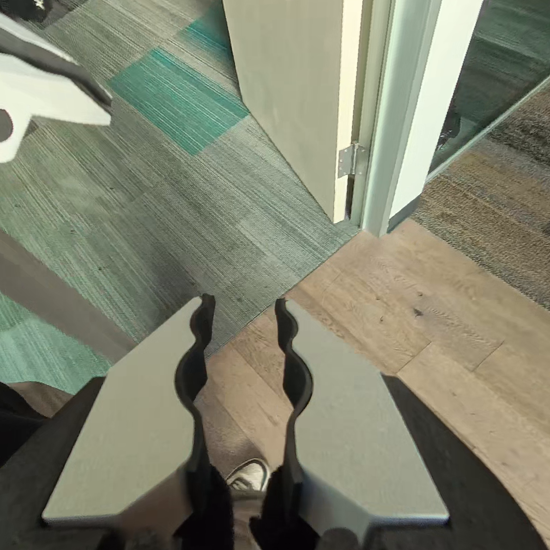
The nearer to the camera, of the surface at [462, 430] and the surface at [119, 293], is the surface at [462, 430].
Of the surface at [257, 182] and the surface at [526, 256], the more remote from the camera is the surface at [257, 182].
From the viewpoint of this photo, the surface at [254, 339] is 1.33 metres away.
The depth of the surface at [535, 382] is 1.14 metres.
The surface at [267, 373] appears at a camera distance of 1.25 metres.
